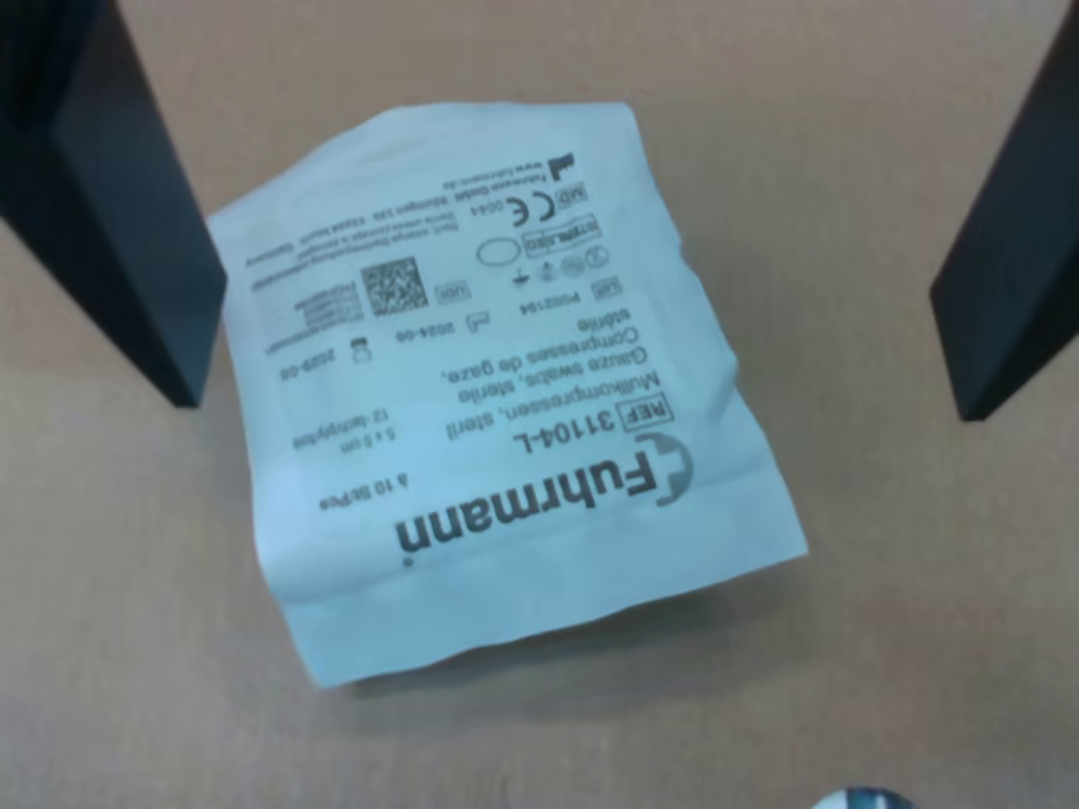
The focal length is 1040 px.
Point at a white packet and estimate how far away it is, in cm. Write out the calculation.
Pixel: (508, 445)
Endpoints: (246, 438), (706, 301)
Size in the image = √((706 − 246)² + (438 − 301)²) = 480 px
Actual size ≈ 6.9 cm
Distance = focal length × actual size / size in the image = 1040 × 6.9 / 480 = 14.9 cm
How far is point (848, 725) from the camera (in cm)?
15.3
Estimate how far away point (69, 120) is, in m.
0.08
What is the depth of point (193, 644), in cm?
15.8
